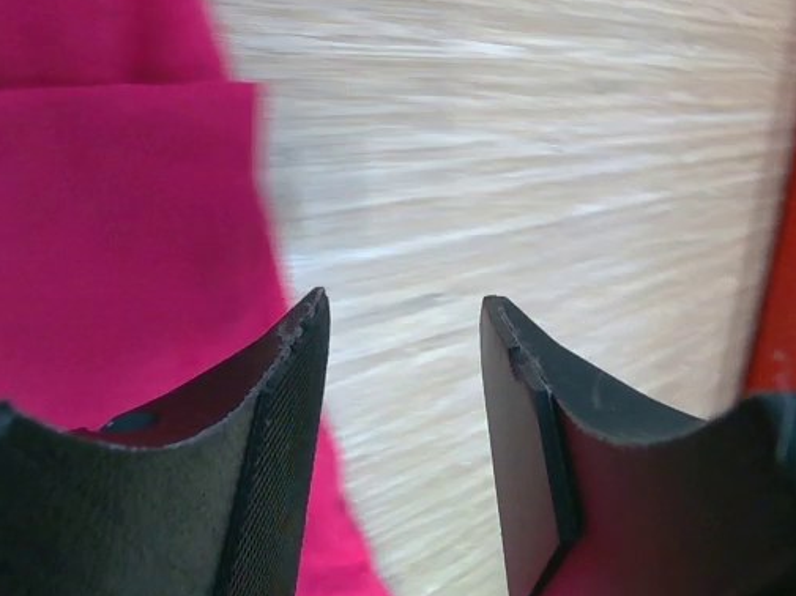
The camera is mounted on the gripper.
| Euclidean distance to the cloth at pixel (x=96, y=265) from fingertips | 71 mm |
